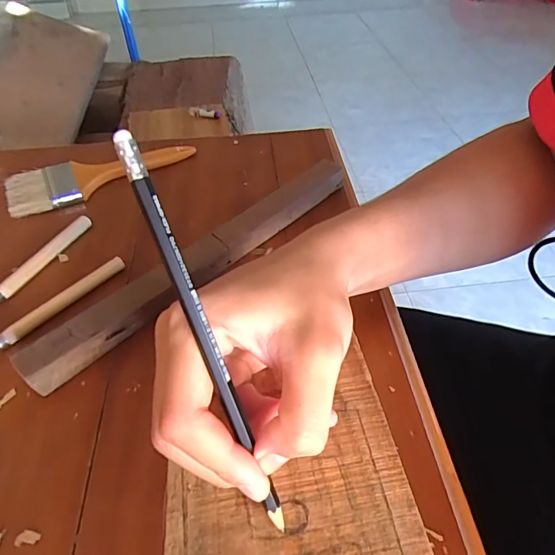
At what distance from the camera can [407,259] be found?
0.28 metres

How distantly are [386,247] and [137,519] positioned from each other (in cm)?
20.2

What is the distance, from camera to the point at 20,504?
24.8 centimetres

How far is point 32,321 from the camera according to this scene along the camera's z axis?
33.0 cm

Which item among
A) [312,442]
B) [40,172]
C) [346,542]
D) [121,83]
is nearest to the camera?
[312,442]

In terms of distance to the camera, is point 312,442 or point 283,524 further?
point 283,524

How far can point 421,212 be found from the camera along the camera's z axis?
280 millimetres

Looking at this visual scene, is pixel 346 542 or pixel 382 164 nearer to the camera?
pixel 346 542

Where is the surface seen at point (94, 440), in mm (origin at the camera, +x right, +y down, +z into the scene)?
(-110, 98, 273)

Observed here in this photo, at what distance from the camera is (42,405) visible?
29.1 centimetres

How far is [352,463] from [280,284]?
0.311ft

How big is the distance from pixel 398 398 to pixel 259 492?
13.5 centimetres

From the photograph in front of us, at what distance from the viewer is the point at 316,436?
0.18 metres

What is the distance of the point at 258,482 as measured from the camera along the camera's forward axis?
0.600 ft

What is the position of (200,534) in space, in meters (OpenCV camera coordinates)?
(-0.034, 0.113, 0.200)

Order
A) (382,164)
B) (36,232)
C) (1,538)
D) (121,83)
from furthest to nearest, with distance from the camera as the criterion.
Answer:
(382,164), (121,83), (36,232), (1,538)

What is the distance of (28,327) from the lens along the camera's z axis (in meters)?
0.33

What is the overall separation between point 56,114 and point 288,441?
1282mm

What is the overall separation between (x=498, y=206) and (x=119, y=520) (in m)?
0.30

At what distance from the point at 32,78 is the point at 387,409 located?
1.39 metres

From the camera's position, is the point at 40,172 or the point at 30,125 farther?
the point at 30,125

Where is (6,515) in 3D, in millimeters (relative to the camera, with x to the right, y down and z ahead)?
(-146, 128, 244)

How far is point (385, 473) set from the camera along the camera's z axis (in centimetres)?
21.7
